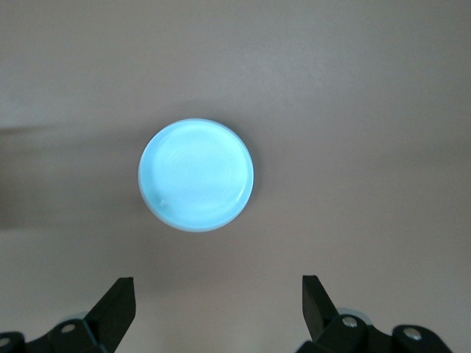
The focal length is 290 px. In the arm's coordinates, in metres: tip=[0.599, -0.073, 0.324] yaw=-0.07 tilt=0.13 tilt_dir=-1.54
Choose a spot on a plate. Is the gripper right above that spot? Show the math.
Plate: at (195, 176)
Where the gripper would land: (226, 167)
Offset right in the image ≈ -0.052 m
Offset up in the image ≈ -0.014 m
Image right, in the arm's axes = (cos(yaw), sin(yaw)) = (cos(-0.07), sin(-0.07)) = (0.998, -0.070)
Image up, in the arm's axes = (-sin(yaw), cos(yaw)) = (0.070, 0.998)
Move = offset right × image right + offset up × image up = -0.052 × (0.998, -0.070) + (-0.014) × (0.070, 0.998) = (-0.053, -0.010) m
New position = tip + move = (0.599, -0.073) + (-0.053, -0.010) = (0.546, -0.083) m
Distance to move = √((-0.053)² + (-0.010)²) = 0.054 m
Lined up (within 0.02 m)? 0.054 ≥ 0.02, so no
